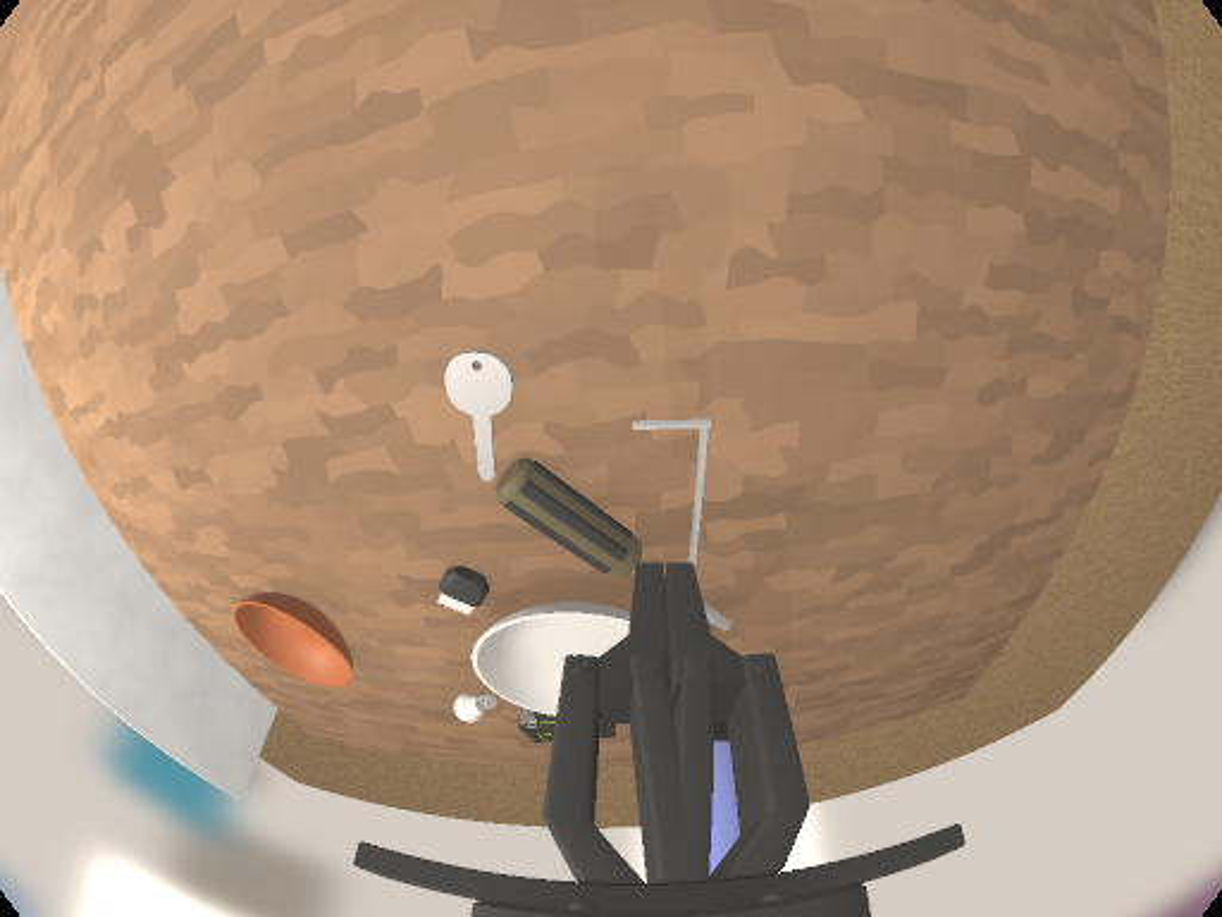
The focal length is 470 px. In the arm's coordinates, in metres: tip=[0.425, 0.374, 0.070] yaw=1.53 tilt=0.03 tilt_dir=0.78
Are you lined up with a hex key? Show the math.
Hex key: pixel (700, 466)
Spot straight below the gripper: (648, 453)
Error right in the picture ~ 0.021 m
Error up in the picture ~ -0.004 m
Picture right, in the arm's axes = (cos(yaw), sin(yaw)) = (cos(1.53), sin(1.53)) = (0.041, 0.999)
Picture up, in the arm's axes = (-sin(yaw), cos(yaw)) = (-0.999, 0.041)
Move = error right * picture right + error up * picture up = 0.021 * (0.041, 0.999) + (-0.004) * (-0.999, 0.041) = (0.005, 0.021) m
Target = tip + move = (0.425, 0.374) + (0.005, 0.021) = (0.430, 0.395) m
Distance to move = sqrt(0.005**2 + 0.021**2) = 0.022 m
Lined up (within 0.02 m)? 0.022 >= 0.02, so no
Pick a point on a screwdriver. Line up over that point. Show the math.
Screwdriver: pixel (576, 521)
Spot straight below the gripper: (648, 453)
Error right in the picture ~ -0.029 m
Error up in the picture ~ -0.019 m
Picture right, in the arm's axes = (cos(yaw), sin(yaw)) = (cos(1.53), sin(1.53)) = (0.041, 0.999)
Picture up, in the arm's axes = (-sin(yaw), cos(yaw)) = (-0.999, 0.041)
Move = error right * picture right + error up * picture up = -0.029 * (0.041, 0.999) + (-0.019) * (-0.999, 0.041) = (0.018, -0.030) m
Target = tip + move = (0.425, 0.374) + (0.018, -0.030) = (0.443, 0.344) m
Distance to move = sqrt(0.018**2 + (-0.030)**2) = 0.035 m
Lined up already (within 0.02 m)? 0.035 >= 0.02, so no
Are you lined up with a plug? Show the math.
Plug: pixel (461, 588)
Spot straight below the gripper: (648, 453)
Error right in the picture ~ -0.092 m
Error up in the picture ~ -0.077 m
Picture right, in the arm's axes = (cos(yaw), sin(yaw)) = (cos(1.53), sin(1.53)) = (0.041, 0.999)
Picture up, in the arm's axes = (-sin(yaw), cos(yaw)) = (-0.999, 0.041)
Move = error right * picture right + error up * picture up = -0.092 * (0.041, 0.999) + (-0.077) * (-0.999, 0.041) = (0.073, -0.095) m
Target = tip + move = (0.425, 0.374) + (0.073, -0.095) = (0.498, 0.279) m
Distance to move = sqrt(0.073**2 + (-0.095)**2) = 0.120 m
Lined up (within 0.02 m)? 0.120 >= 0.02, so no
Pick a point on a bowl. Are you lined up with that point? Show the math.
Bowl: pixel (542, 648)
Spot straight below the gripper: (648, 453)
Error right in the picture ~ -0.056 m
Error up in the picture ~ -0.139 m
Picture right, in the arm's axes = (cos(yaw), sin(yaw)) = (cos(1.53), sin(1.53)) = (0.041, 0.999)
Picture up, in the arm's axes = (-sin(yaw), cos(yaw)) = (-0.999, 0.041)
Move = error right * picture right + error up * picture up = -0.056 * (0.041, 0.999) + (-0.139) * (-0.999, 0.041) = (0.137, -0.062) m
Target = tip + move = (0.425, 0.374) + (0.137, -0.062) = (0.562, 0.312) m
Distance to move = sqrt(0.137**2 + (-0.062)**2) = 0.150 m
Lined up (within 0.02 m)? 0.150 >= 0.02, so no
